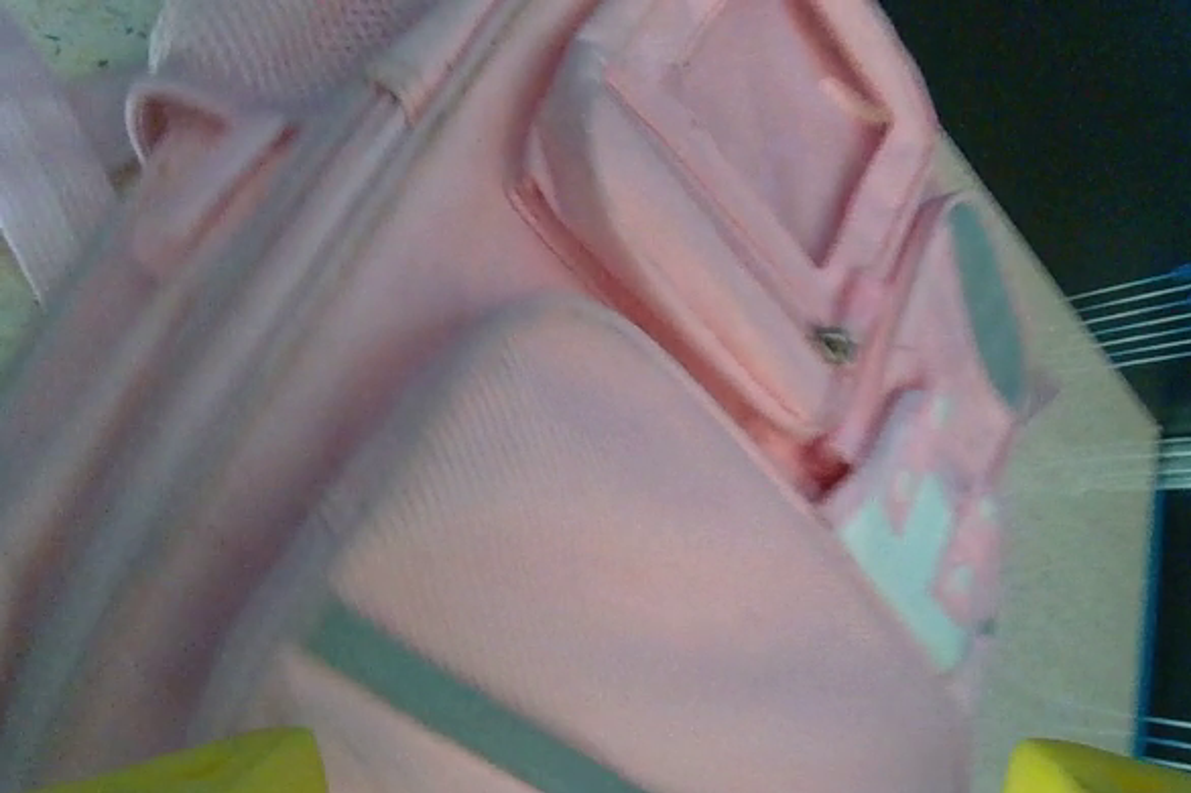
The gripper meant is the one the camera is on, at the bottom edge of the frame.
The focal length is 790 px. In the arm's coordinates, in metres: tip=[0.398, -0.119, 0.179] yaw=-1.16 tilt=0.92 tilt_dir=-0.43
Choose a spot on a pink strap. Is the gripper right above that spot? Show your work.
Pink strap: pixel (55, 192)
Going straight down, the gripper lands at: (418, 706)
Offset right in the image ≈ -0.045 m
Offset up in the image ≈ 0.114 m
Image right, in the arm's axes = (cos(yaw), sin(yaw)) = (cos(-1.16), sin(-1.16)) = (0.399, -0.917)
Image up, in the arm's axes = (-sin(yaw), cos(yaw)) = (0.917, 0.399)
Move = offset right * image right + offset up * image up = -0.045 * (0.399, -0.917) + 0.114 * (0.917, 0.399) = (0.087, 0.087) m
Target = tip + move = (0.398, -0.119) + (0.087, 0.087) = (0.485, -0.032) m
Length of the move = sqrt(0.087^2 + 0.087^2) = 0.123 m
Lined up (within 0.02 m)? 0.123 >= 0.02, so no
